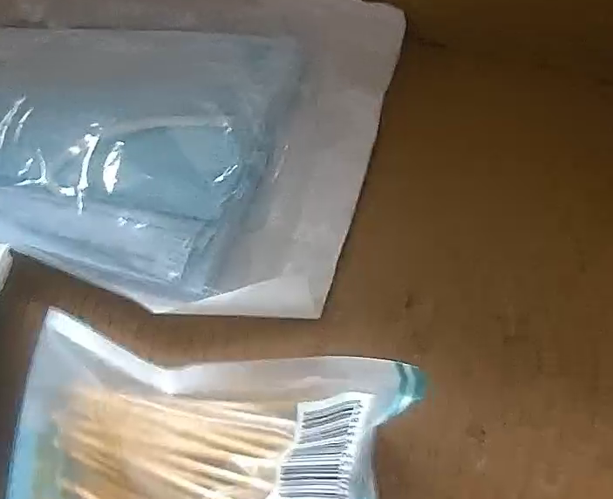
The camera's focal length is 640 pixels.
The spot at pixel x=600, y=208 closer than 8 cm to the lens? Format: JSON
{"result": false}
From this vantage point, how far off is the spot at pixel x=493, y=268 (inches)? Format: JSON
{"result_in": 7.3}
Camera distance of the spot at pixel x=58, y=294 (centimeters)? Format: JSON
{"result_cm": 20.8}
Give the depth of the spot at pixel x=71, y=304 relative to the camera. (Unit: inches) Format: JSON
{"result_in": 8.1}
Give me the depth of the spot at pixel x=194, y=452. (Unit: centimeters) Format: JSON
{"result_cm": 14.5}
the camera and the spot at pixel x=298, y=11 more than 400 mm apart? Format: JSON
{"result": false}
